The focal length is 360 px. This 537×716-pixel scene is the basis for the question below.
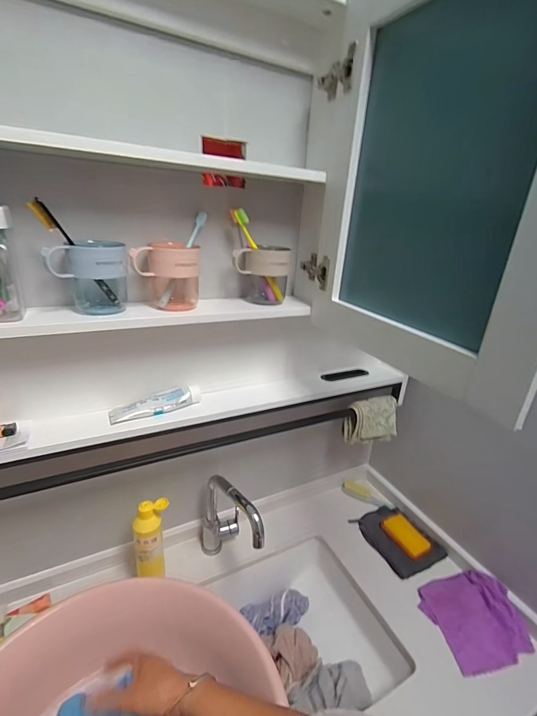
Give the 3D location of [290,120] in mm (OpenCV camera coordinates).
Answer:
(40, -435, 650)

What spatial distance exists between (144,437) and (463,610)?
0.736 meters

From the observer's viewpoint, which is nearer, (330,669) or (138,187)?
(138,187)

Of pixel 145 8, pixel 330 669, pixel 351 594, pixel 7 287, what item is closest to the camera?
pixel 7 287

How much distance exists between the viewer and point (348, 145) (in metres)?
0.546

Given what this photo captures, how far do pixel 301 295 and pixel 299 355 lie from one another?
0.489 ft

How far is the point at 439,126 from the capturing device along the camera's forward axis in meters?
0.451

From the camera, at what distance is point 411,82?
46.9cm

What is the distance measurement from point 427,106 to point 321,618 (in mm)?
1013

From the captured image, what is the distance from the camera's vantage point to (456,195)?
0.442m

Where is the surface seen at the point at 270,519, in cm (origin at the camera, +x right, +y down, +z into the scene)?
(0.4, 42.5, 93.6)

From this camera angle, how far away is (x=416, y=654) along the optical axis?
67.1 centimetres

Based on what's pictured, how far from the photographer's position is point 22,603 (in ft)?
2.308

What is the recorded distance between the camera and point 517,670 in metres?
0.627

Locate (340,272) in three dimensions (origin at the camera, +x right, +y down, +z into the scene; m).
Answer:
(0.124, -0.147, 0.612)

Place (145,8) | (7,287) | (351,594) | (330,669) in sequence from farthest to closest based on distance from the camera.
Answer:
1. (351,594)
2. (330,669)
3. (145,8)
4. (7,287)

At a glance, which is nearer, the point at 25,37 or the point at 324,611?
the point at 25,37

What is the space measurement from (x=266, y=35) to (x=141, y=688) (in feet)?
3.075

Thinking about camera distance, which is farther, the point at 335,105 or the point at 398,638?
the point at 398,638

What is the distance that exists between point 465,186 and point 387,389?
54.8 cm

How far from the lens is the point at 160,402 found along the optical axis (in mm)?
659

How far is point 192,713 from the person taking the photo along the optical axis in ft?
1.269

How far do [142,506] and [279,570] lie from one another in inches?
17.24
